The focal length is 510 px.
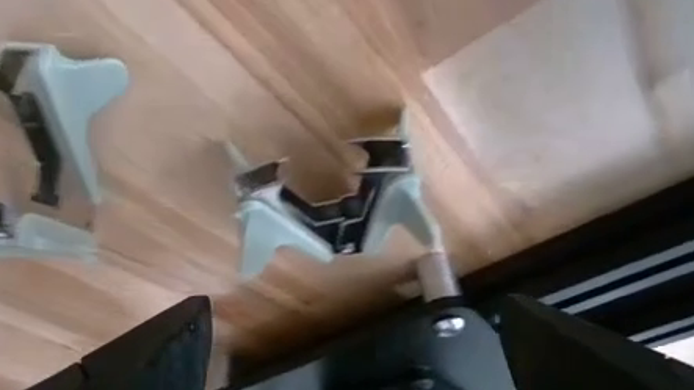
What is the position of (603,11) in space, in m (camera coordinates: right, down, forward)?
(0.059, -0.042, 0.122)

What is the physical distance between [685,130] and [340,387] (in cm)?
13.6

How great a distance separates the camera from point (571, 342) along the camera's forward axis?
3.25 inches

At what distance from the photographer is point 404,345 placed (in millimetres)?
168

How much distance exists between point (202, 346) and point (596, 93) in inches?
4.58

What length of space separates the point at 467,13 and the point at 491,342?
0.105 meters

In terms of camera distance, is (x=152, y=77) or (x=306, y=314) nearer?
(x=152, y=77)

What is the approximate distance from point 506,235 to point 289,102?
0.090 m

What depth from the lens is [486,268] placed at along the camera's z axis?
0.185 m

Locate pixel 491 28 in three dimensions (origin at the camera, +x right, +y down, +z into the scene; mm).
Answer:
(33, -38, 121)

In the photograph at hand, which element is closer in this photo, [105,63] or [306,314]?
[105,63]

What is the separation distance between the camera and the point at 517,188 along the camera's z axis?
0.158m

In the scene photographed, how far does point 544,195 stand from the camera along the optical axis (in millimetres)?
161

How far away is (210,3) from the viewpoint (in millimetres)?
109

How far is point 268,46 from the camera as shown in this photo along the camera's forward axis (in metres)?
0.117

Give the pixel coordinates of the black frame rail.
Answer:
(683, 243)

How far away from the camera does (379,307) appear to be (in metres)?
0.194
